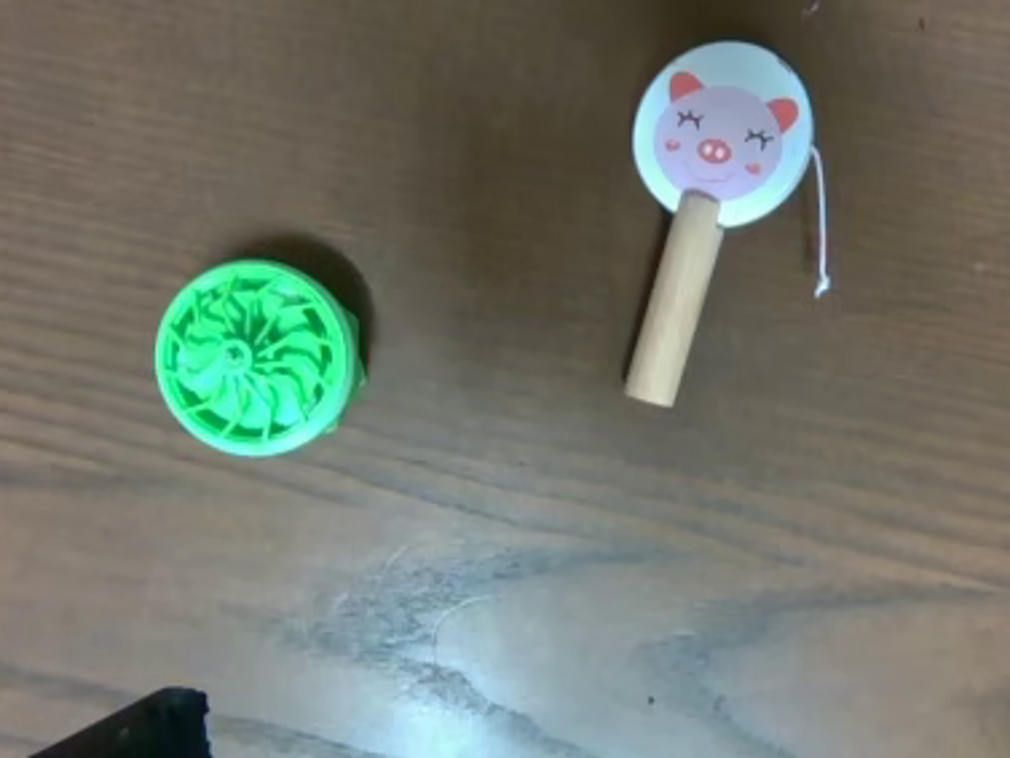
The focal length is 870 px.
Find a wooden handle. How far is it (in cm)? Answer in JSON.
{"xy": [695, 231], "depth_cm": 23.9}
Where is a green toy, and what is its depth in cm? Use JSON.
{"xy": [261, 365], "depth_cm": 22.8}
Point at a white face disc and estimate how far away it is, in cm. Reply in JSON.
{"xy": [724, 124], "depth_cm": 23.8}
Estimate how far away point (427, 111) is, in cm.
25.1
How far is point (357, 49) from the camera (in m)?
0.249
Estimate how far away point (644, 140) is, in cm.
24.4
